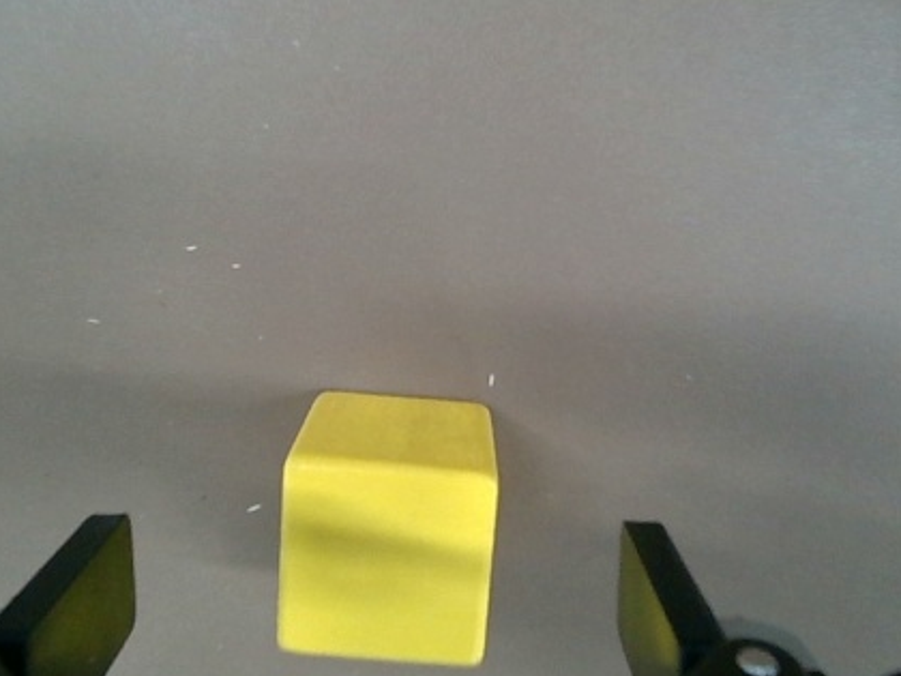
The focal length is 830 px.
**Does a 2 centimeters opening suffice to grasp the yellow block across its width? (yes/no)**
No

**What is the distance between the camera and the yellow block (centimeters)? Tell me briefly.**
It's 18.4 centimeters away.

